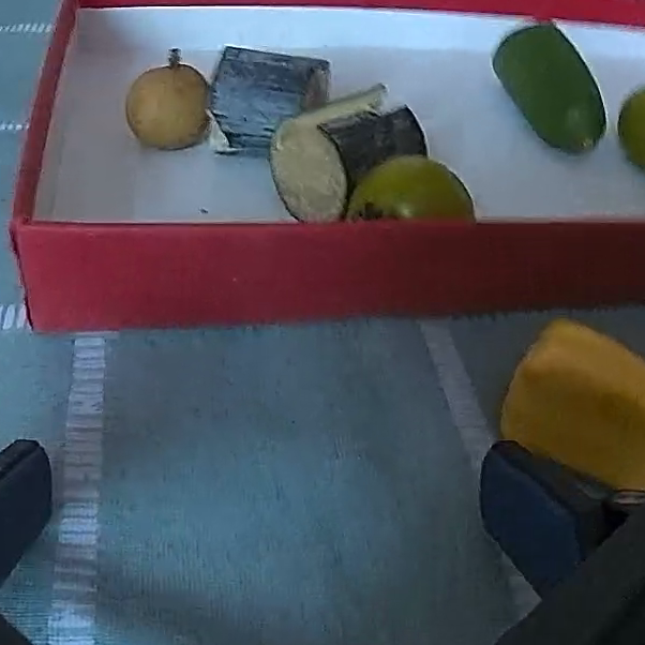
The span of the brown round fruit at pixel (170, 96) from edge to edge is 1.2 inches.
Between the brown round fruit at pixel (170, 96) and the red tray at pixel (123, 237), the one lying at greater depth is the brown round fruit.
